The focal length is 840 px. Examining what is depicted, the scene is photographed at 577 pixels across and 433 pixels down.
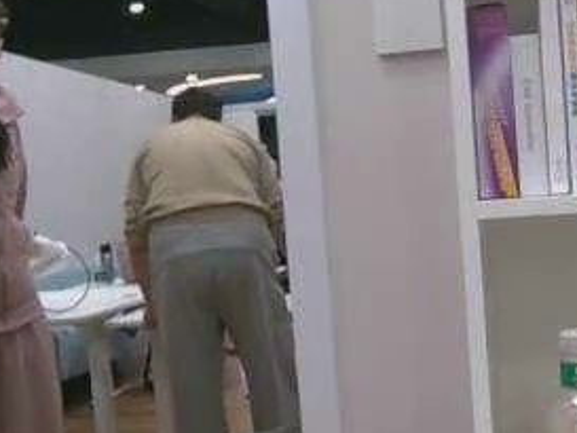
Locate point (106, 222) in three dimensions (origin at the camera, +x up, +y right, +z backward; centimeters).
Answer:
(-4.3, -102.8, -511.4)

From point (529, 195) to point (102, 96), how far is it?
473.6cm

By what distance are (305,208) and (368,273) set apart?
0.119m

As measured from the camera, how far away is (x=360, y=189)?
43.16 inches

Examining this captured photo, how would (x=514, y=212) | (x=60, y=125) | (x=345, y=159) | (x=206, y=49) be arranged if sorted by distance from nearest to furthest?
(x=514, y=212)
(x=345, y=159)
(x=60, y=125)
(x=206, y=49)

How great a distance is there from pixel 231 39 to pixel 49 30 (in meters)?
1.239

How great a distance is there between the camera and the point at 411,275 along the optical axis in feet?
3.553

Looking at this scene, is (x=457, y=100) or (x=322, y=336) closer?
(x=457, y=100)

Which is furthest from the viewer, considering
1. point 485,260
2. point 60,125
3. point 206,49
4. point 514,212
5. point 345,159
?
point 206,49

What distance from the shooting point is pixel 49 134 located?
5.009 m

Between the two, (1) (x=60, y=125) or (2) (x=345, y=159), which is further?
(1) (x=60, y=125)

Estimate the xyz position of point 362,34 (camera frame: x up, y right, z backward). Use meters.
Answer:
(0.234, 0.097, -1.086)

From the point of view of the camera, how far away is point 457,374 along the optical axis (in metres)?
1.071

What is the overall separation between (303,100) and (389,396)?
15.97 inches

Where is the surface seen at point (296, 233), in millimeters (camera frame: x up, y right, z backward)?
(-23, 14, -1102)

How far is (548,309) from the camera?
40.51 inches

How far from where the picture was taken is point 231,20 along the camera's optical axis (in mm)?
6109

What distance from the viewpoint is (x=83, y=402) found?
4.869m

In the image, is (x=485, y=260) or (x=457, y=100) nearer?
(x=457, y=100)

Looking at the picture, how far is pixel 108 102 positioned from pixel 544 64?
477.9 cm

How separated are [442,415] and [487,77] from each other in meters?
0.465

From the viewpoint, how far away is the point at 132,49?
632.7cm

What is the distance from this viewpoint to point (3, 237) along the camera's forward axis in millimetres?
1986
